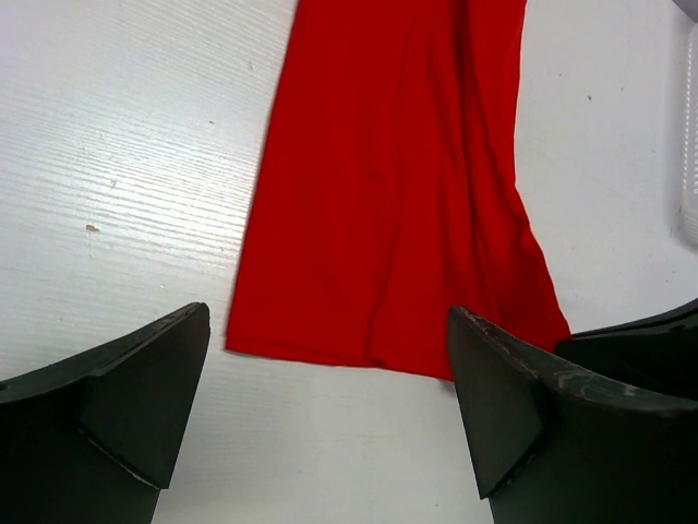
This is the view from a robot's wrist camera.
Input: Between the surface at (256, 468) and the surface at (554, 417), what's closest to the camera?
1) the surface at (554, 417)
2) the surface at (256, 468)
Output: 1
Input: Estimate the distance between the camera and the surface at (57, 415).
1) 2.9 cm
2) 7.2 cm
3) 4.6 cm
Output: 2
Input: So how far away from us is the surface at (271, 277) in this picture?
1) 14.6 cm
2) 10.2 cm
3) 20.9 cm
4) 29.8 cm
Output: 4
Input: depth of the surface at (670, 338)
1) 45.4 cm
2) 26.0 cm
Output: 2
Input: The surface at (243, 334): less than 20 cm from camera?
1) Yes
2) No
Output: 2
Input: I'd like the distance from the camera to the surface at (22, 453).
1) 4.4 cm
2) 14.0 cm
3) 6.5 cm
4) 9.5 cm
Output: 3
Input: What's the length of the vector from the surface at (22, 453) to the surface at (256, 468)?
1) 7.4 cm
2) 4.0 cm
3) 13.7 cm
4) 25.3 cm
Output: 4
